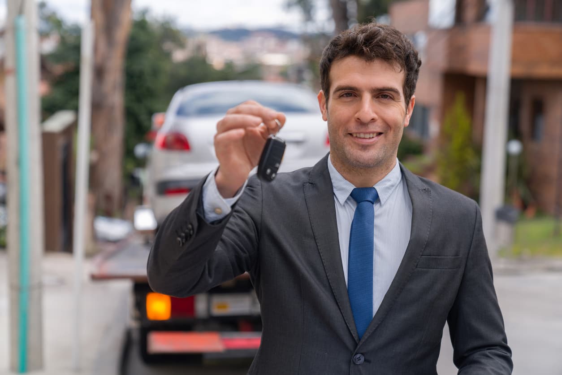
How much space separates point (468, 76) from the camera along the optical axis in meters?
26.3

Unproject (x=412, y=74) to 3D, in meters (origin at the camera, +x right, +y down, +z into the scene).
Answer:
(0.35, -0.30, 2.09)

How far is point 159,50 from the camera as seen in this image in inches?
1684

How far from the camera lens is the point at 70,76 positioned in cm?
3158

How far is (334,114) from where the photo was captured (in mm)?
2043

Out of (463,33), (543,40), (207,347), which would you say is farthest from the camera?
(463,33)

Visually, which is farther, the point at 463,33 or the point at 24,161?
the point at 463,33

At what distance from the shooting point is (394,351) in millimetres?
1988

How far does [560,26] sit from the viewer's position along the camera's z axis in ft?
64.5

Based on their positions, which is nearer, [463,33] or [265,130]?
[265,130]

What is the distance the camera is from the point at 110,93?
60.3ft

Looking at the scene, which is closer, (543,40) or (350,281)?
(350,281)

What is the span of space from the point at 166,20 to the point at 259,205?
1957 inches

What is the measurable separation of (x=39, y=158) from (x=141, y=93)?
90.4ft

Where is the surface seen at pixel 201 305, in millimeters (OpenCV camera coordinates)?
(-528, 788, 5168)

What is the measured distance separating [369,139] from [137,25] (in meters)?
31.1

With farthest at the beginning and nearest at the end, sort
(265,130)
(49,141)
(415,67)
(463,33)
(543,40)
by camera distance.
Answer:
(463,33) → (543,40) → (49,141) → (415,67) → (265,130)

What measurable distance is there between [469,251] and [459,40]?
892 inches

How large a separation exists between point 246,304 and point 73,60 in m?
27.4

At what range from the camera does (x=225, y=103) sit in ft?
20.5

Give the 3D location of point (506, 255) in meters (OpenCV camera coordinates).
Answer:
(3.72, 1.13, 12.78)

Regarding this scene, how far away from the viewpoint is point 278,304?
2027mm

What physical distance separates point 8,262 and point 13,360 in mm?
709
